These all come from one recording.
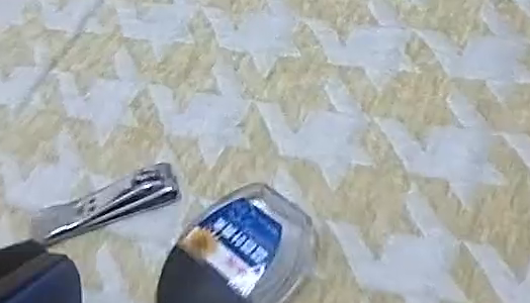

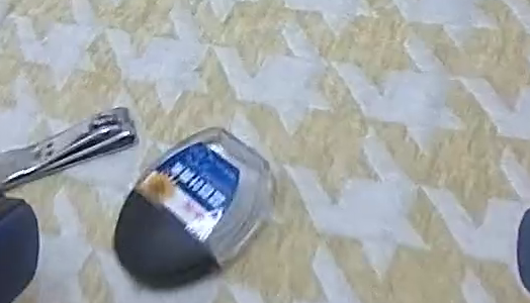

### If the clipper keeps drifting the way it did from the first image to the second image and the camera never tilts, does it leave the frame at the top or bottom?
top

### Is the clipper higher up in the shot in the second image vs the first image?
yes

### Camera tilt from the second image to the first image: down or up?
up

